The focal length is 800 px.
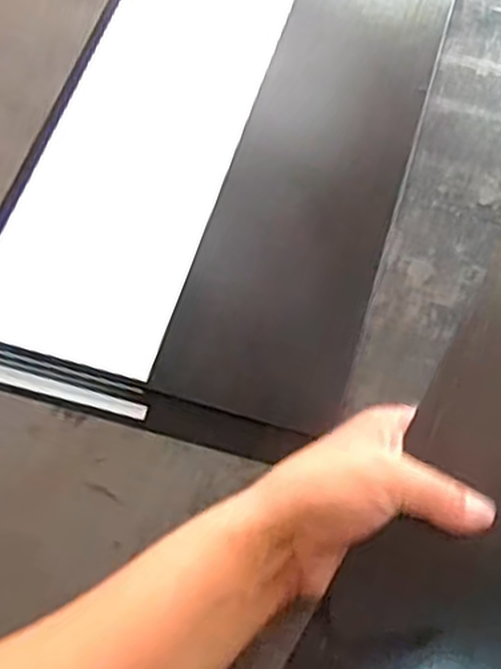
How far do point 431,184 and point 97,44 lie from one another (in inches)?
9.99

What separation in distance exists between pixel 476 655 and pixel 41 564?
226 millimetres

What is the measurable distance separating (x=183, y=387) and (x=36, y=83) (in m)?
0.251

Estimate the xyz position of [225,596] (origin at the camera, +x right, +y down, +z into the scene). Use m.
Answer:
(-0.008, 0.108, 0.357)

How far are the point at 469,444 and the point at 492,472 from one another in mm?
17

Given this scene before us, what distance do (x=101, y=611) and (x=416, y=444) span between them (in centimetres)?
16.2

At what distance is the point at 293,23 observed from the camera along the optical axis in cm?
54.8

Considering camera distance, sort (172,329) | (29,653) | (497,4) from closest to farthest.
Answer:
1. (29,653)
2. (172,329)
3. (497,4)

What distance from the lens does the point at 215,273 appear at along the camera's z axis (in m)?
0.499

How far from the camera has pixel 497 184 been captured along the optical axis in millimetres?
499

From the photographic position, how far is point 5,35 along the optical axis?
0.580 meters

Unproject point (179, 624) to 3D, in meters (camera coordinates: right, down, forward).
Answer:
(-0.027, 0.115, 0.348)

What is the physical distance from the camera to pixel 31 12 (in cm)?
58.1

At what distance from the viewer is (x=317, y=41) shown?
1.775 ft

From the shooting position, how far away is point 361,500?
0.366 meters

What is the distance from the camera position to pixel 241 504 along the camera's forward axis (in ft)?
1.217

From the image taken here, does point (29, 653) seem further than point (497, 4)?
No

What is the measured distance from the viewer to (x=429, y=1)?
0.547 meters

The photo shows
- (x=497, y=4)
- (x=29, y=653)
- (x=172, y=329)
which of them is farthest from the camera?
(x=497, y=4)

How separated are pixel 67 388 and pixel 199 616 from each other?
192 millimetres

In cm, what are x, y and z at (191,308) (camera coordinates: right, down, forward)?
(-3.4, -1.7, 49.6)

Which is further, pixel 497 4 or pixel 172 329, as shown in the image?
pixel 497 4
